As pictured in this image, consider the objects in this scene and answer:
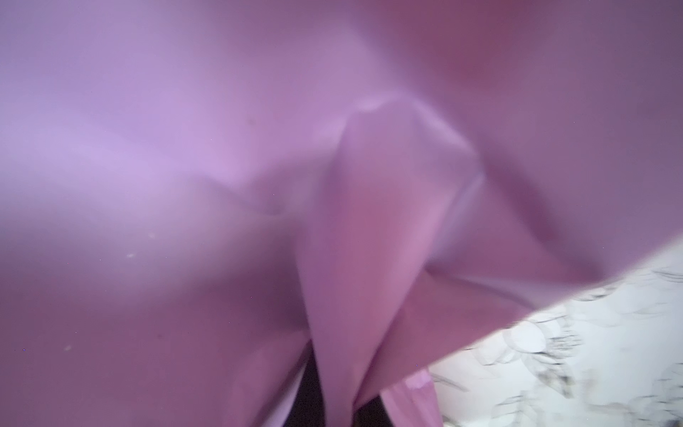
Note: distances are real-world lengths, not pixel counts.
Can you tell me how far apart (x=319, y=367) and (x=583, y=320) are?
0.843ft

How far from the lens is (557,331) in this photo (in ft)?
0.683

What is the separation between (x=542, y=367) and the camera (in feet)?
0.696

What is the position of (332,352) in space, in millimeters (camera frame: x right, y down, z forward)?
(-1, 45, 79)

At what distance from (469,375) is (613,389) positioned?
11.4cm

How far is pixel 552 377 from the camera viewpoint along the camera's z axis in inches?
8.32

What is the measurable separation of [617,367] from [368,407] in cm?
28.2

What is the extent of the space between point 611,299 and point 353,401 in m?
0.266

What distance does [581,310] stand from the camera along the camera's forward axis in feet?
0.669

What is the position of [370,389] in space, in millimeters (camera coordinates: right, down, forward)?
(10, 49, 69)

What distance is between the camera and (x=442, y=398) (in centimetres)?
22.8

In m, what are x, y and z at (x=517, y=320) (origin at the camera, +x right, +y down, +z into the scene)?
(0.158, 0.091, 0.207)

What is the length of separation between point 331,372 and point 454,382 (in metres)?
0.219

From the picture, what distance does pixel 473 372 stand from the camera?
22.2 cm

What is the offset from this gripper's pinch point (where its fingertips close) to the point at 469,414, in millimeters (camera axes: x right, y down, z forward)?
(127, 131, 131)

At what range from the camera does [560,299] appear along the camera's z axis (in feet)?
0.676

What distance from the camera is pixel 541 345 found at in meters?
0.211

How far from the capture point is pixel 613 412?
0.675ft

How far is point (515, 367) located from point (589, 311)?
75 mm
